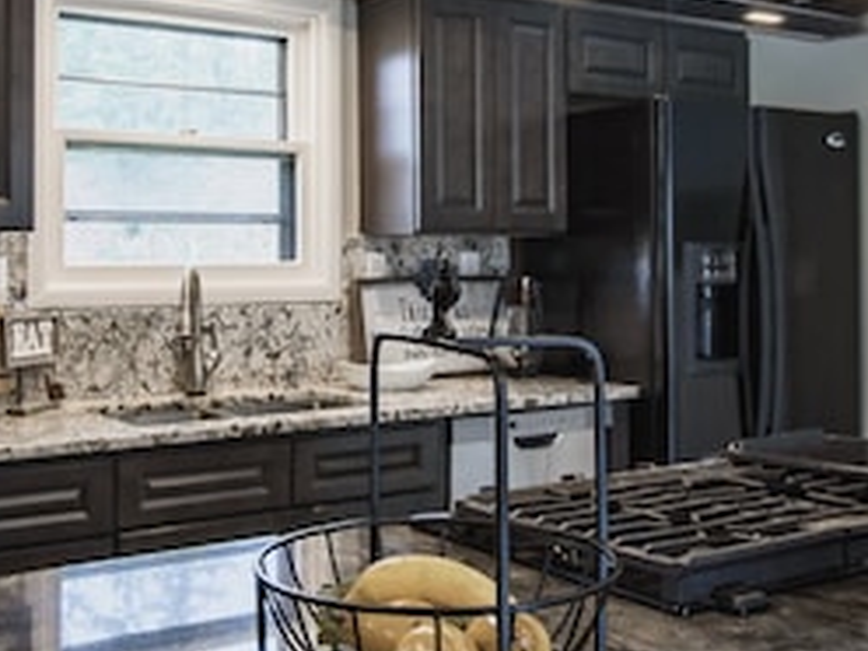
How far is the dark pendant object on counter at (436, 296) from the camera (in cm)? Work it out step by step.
Edges: (433, 257), (446, 340)
Actual span ≈ 27.7 cm
Span in the image = √((446 - 433)² + (340 - 257)²) = 84 px
Focal length ≈ 1130 px
Distance from the camera = focal length × actual span / span in the image = 1130 × 27.7 / 84 = 372.6 cm
